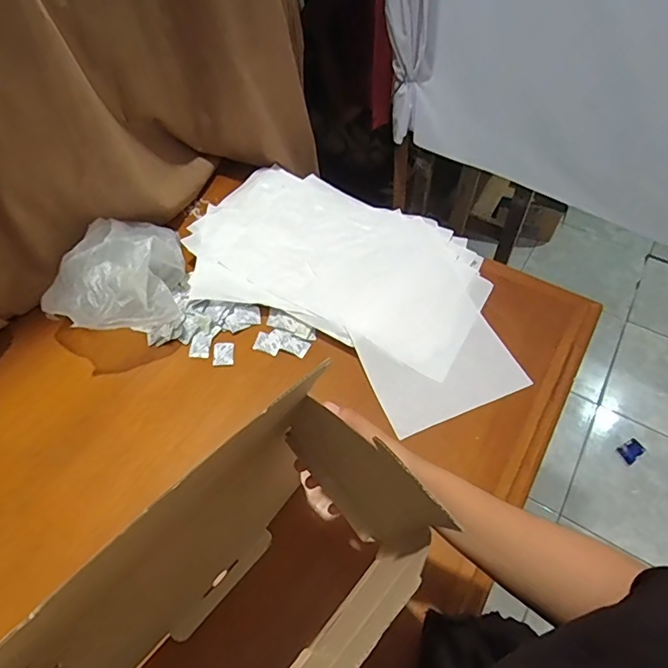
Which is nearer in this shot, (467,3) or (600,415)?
(467,3)

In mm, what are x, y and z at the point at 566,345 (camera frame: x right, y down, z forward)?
(339, 16, 710)

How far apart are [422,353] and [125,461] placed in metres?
0.427

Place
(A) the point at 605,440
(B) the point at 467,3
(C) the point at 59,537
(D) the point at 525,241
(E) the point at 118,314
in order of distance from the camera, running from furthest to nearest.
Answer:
(D) the point at 525,241 → (A) the point at 605,440 → (B) the point at 467,3 → (E) the point at 118,314 → (C) the point at 59,537

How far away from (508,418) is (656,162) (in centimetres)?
46.7

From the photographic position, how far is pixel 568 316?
2.449 feet

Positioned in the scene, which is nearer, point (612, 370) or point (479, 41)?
point (479, 41)

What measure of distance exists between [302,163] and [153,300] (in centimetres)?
45.0

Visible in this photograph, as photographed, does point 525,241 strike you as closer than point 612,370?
No

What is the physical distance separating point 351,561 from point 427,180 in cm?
131.4

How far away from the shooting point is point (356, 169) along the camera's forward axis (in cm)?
192.9

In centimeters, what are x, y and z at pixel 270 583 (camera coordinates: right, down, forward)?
(-7.3, 28.6, 55.9)

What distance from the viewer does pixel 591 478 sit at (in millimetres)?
1327

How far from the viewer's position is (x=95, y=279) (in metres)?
0.653

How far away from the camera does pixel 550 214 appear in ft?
5.548

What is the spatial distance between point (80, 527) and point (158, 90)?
64.8cm

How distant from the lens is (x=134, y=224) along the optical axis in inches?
29.80

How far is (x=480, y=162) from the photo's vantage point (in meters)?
1.246

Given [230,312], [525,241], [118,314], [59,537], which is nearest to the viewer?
[59,537]

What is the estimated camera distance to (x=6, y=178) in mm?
598

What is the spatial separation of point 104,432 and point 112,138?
0.397 meters

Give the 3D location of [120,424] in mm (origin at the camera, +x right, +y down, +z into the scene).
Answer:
(-281, 119, 639)

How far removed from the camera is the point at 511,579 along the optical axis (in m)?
0.394
